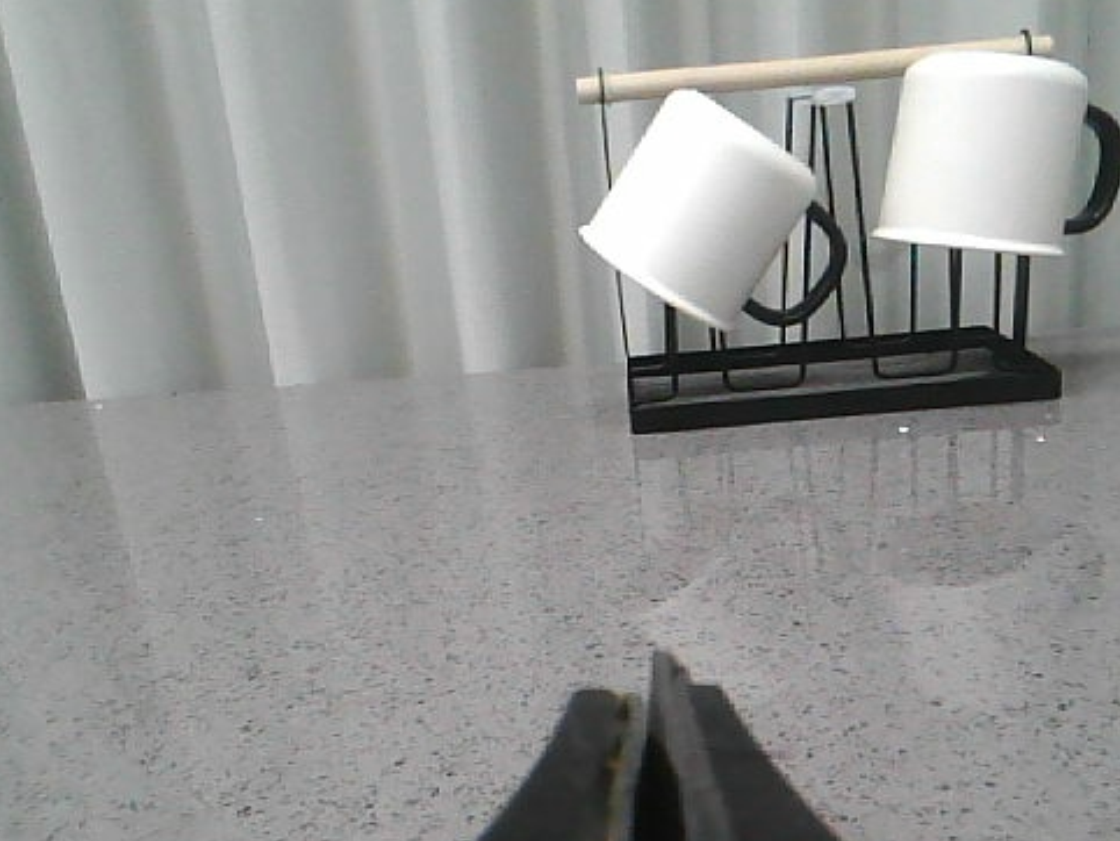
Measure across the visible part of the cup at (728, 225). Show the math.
Actual size ≈ 8.7 cm
Opposite edges: (675, 305), (780, 148)
Size in the image = √((780 - 675)² + (305 - 148)²) = 189 px
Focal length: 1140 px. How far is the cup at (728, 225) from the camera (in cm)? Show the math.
Distance from the camera = focal length · actual size / size in the image = 1140 · 8.7 / 189 = 52.5 cm
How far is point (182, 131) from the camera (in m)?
0.762
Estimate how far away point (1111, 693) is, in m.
0.321
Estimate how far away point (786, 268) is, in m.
0.638
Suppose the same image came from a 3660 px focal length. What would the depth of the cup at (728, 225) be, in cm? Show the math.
Distance from the camera = focal length · actual size / size in the image = 3660 · 8.7 / 189 = 168.5 cm
